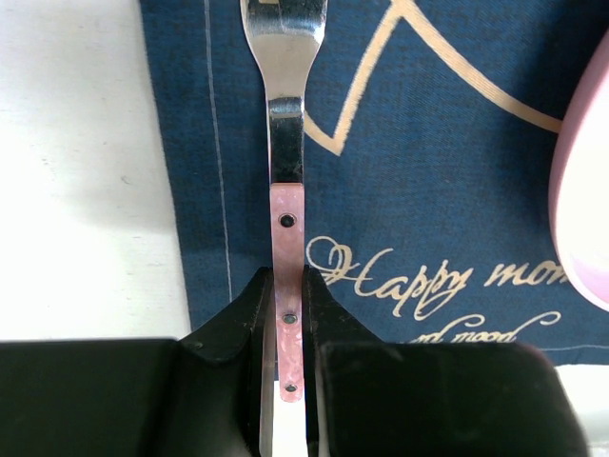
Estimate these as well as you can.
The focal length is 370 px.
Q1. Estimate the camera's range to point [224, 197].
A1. 0.139 m

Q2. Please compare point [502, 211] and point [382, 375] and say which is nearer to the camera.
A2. point [382, 375]

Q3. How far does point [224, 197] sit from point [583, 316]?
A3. 0.205 m

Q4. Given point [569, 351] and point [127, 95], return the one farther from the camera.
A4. point [569, 351]

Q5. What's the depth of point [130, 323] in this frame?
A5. 0.180 m

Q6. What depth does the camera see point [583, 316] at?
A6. 0.205 m

